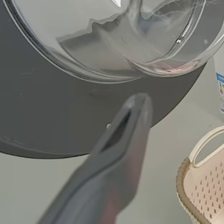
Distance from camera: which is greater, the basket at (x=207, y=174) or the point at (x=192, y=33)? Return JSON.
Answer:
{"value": "basket at (x=207, y=174)"}
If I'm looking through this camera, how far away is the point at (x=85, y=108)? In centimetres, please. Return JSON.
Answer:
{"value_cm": 36.1}
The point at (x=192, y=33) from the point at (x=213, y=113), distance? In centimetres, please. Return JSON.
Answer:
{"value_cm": 51.9}
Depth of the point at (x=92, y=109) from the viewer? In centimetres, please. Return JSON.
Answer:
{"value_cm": 36.7}
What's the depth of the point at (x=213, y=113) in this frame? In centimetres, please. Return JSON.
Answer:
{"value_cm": 83.2}
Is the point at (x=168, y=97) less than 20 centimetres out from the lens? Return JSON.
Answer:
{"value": false}
